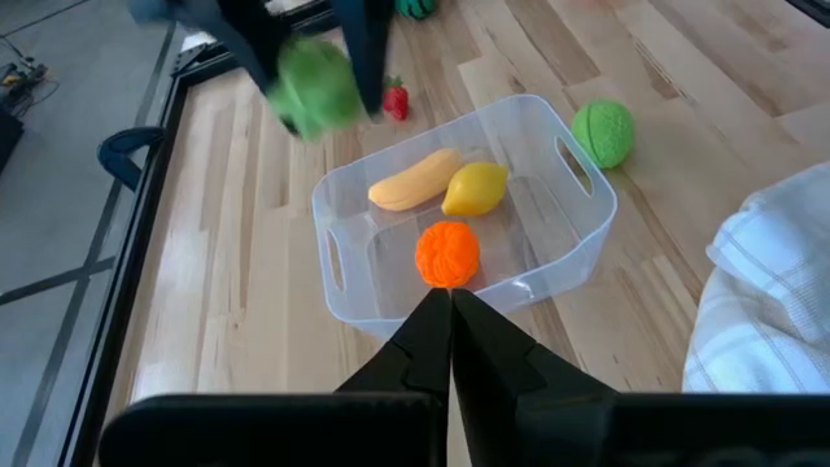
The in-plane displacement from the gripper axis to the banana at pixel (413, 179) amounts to 1.6 cm left and 2.5 cm down.
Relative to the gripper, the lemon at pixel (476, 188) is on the right.
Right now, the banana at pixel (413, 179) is 27.9 cm from the gripper tips.
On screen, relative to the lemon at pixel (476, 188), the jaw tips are lower.
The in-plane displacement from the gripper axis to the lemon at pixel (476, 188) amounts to 3.8 cm right and 2.8 cm down.
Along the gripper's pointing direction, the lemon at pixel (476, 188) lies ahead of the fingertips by 25.4 cm.
